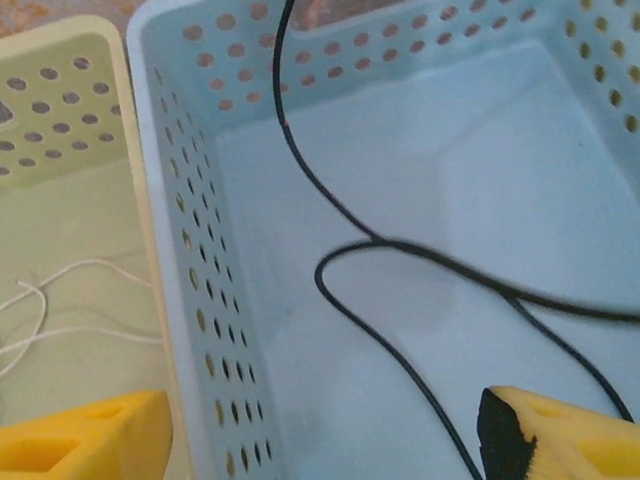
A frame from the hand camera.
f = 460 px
sensor-to-pixel (621, 59) distance - 8.1 in
dist pixel (404, 91) to pixel (21, 126) - 7.6 in
straight-line distance pixel (198, 201) to pixel (391, 108) - 4.7 in
depth to pixel (391, 108) - 9.8 in
farther of pixel (198, 201) and pixel (550, 75) - Pixel (550, 75)
pixel (21, 126) or pixel (404, 91) farther away - Pixel (404, 91)
